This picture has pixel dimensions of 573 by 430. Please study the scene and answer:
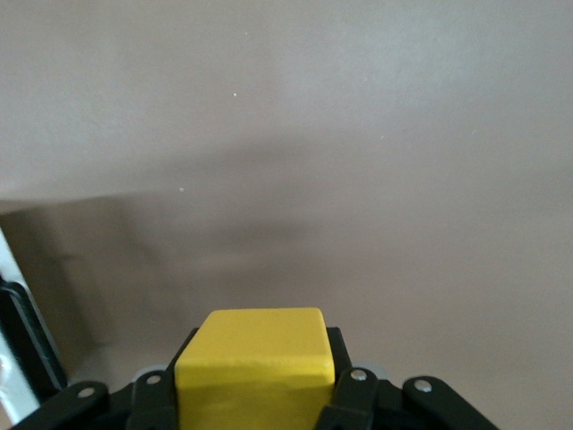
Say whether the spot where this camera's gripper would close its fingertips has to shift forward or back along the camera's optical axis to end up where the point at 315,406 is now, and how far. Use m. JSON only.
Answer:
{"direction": "back", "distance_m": 0.055}

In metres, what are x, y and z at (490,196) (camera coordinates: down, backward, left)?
(-0.026, -0.457, -0.268)

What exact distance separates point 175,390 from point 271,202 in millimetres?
386

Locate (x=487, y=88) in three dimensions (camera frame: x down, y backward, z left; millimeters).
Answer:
(-156, -417, -242)

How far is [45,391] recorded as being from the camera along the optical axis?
431mm

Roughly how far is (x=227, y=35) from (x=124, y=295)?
1.397ft

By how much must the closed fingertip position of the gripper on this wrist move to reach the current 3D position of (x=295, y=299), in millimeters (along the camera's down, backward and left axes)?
(69, -372, -22)

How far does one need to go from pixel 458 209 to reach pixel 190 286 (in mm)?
412

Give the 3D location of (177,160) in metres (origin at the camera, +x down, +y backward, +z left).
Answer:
(-0.078, -0.485, 0.156)

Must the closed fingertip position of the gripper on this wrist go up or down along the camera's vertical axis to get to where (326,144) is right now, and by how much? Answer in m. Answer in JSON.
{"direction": "up", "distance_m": 0.154}

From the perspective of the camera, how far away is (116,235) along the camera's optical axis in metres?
0.531

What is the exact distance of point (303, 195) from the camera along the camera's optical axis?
0.483 m

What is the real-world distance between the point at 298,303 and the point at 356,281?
9.6cm

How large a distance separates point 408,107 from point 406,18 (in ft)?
0.334

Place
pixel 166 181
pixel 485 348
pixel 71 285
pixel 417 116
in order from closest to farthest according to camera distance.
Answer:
pixel 417 116
pixel 166 181
pixel 485 348
pixel 71 285

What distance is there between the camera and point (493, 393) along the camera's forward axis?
0.554m

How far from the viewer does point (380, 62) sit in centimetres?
42.0

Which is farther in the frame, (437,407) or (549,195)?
(549,195)

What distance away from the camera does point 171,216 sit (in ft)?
1.680

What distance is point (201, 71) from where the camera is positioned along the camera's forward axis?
1.457ft

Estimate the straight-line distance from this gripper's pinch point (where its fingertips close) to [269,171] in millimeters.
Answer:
336

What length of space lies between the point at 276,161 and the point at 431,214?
0.738 ft

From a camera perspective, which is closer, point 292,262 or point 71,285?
point 292,262

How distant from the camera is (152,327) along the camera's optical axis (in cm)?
57.9

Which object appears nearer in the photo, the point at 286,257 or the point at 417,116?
the point at 417,116

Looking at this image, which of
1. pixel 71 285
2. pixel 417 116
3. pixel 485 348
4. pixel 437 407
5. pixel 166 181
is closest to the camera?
pixel 437 407

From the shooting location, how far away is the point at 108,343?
0.600 metres
